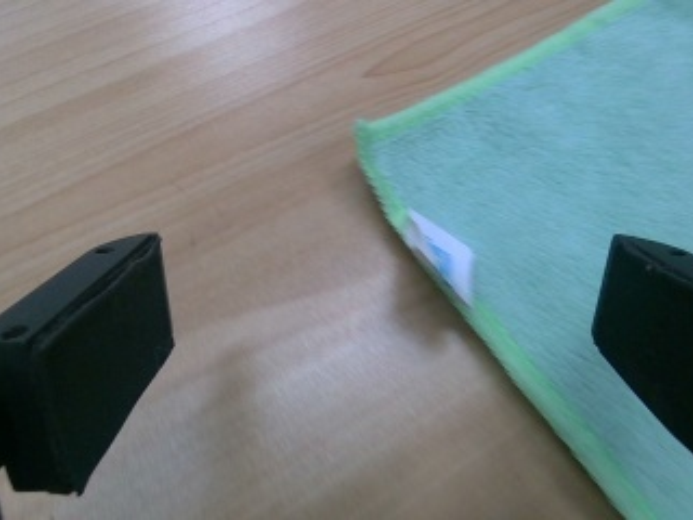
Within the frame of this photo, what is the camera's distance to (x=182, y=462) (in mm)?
115

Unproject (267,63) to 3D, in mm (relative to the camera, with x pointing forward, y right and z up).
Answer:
(172, -29, 72)

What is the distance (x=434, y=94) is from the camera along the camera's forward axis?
0.541 feet

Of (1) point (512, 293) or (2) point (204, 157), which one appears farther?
(2) point (204, 157)

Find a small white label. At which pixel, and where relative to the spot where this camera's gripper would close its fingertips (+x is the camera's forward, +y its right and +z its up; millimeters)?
(440, 254), offset (21, 15, 4)

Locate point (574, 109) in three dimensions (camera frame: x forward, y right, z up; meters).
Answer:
(0.161, 0.079, 0.052)

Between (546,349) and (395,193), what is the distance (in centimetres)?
6.3

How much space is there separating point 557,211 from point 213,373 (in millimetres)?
111

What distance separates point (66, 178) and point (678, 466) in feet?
0.63

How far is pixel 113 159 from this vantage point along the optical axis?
154 mm

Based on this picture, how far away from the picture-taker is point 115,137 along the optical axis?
0.16 meters

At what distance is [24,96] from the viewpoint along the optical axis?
16.7 centimetres

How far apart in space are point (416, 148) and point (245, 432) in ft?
0.33

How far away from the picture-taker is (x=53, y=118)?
0.534 feet

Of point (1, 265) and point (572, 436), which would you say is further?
point (1, 265)

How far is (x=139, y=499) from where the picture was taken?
0.365 ft

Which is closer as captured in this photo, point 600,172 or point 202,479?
point 202,479

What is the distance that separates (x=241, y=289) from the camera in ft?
0.44
